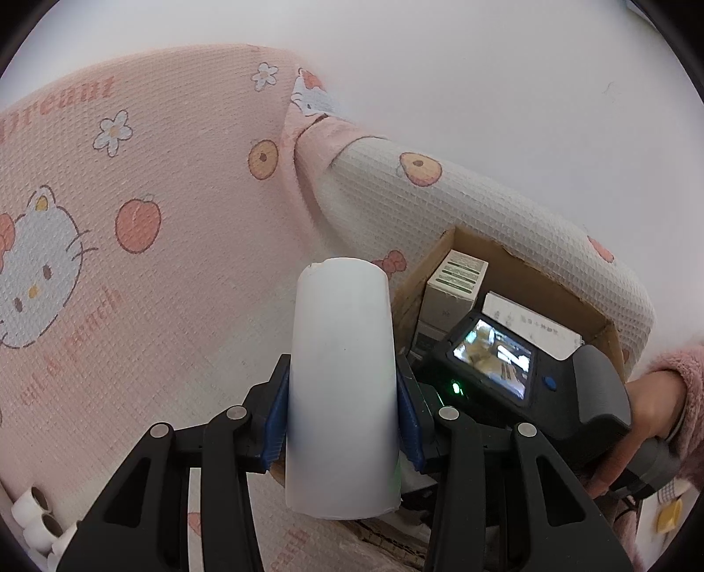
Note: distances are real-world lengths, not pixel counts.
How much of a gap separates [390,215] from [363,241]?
0.202 feet

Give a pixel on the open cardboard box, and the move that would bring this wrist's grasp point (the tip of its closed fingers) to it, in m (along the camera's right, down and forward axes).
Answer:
[445, 247], offset (0.105, -0.087, 0.145)

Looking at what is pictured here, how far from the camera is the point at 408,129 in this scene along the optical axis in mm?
363

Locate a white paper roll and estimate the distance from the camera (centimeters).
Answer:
(341, 374), 9.5 centimeters

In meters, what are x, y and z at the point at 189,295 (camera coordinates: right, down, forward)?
(-0.210, 0.000, 0.316)

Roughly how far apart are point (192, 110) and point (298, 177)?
0.194 metres

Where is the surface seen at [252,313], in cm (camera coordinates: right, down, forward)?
(-13.9, 2.7, 37.8)

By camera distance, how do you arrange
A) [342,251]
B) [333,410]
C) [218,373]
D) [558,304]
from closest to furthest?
1. [333,410]
2. [558,304]
3. [218,373]
4. [342,251]

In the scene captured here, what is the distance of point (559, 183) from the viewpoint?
0.286m

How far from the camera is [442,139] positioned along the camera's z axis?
0.347m

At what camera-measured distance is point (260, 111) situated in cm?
33.1

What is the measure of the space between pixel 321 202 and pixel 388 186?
10.4 cm

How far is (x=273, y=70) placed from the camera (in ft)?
1.051

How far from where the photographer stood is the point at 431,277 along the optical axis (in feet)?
0.826

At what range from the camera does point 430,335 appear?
0.275m

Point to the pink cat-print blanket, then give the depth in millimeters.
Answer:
(132,220), 241 millimeters

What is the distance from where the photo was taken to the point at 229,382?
320 mm

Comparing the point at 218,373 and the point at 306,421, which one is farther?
the point at 218,373

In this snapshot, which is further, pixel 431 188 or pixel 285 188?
pixel 285 188

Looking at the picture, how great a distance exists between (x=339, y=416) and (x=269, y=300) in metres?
0.331
